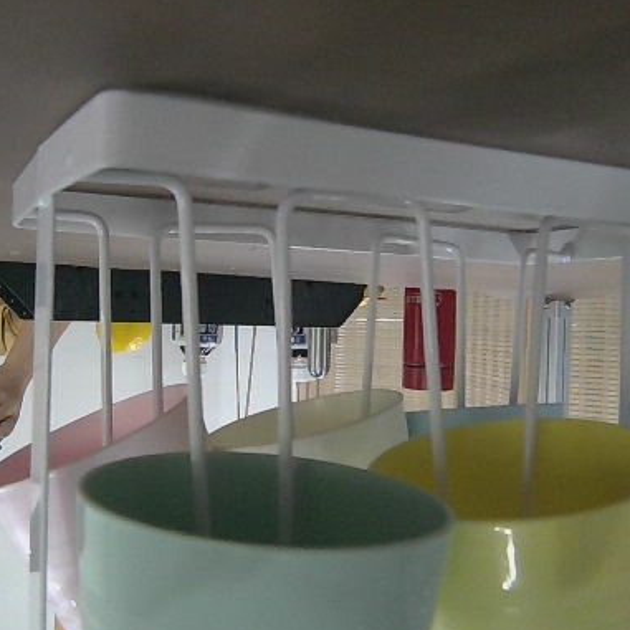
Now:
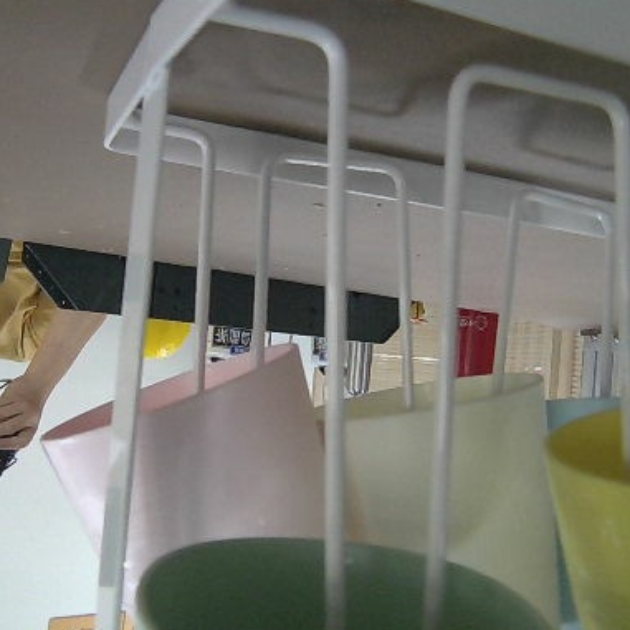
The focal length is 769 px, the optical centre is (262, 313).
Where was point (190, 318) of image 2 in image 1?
[147, 319]
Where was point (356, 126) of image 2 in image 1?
[226, 194]
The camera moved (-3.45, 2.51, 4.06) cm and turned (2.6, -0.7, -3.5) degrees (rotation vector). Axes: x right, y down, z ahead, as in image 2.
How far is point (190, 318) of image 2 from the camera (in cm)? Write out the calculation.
Same point in image 1: (147, 319)
Lens distortion: small
Corrected for the turn = (147, 319) rotated by (-2.6, 0.7, 3.5) degrees = (155, 347)
Shift in x = 155 - 190 = -35 px
Pixels from centre = 155 - 262 = -107 px
Depth = (focal length × move right - pixels from centre × move ahead) / shift = (769 × (-3.45) - (-107) × 4.06) / (-35) = (-2653.05 - (-434.42)) / (-35) = -2218.63 / (-35) = 63.4 cm
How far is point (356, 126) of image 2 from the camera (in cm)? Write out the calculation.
Same point in image 1: (226, 194)
Lens distortion: small
Corrected for the turn = (226, 194) rotated by (-2.6, 0.7, 3.5) degrees = (242, 228)
Shift in x = 242 - 356 = -114 px
Pixels from centre = 242 - 262 = -20 px
Depth = (focal length × move right - pixels from centre × move ahead) / shift = (769 × (-3.45) - (-20) × 4.06) / (-114) = (-2653.05 - (-81.2)) / (-114) = -2571.85 / (-114) = 22.6 cm
